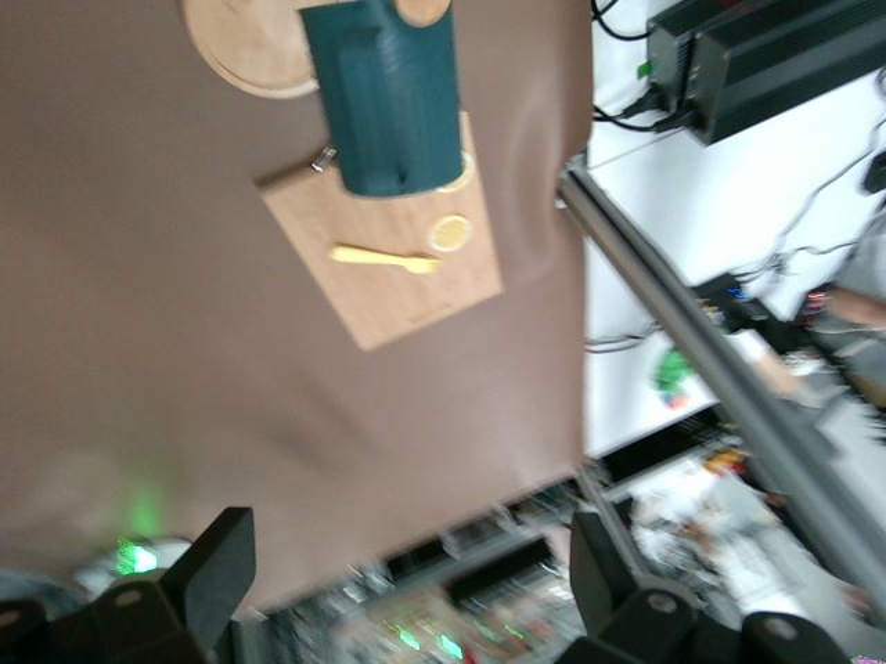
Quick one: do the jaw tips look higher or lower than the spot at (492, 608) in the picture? The jaw tips are higher in the picture.
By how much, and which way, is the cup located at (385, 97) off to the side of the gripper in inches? Taken left-right from the claw, the cup located at (385, 97) is located 0.8 inches to the left.
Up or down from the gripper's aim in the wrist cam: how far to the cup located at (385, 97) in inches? In the wrist camera image, the vertical offset of the cup located at (385, 97) from the gripper's pointing line is 6.7 inches up.
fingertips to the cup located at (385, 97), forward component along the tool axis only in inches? The approach depth from the fingertips to the cup located at (385, 97) is about 4.5 inches.
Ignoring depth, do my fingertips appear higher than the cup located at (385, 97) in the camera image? No.
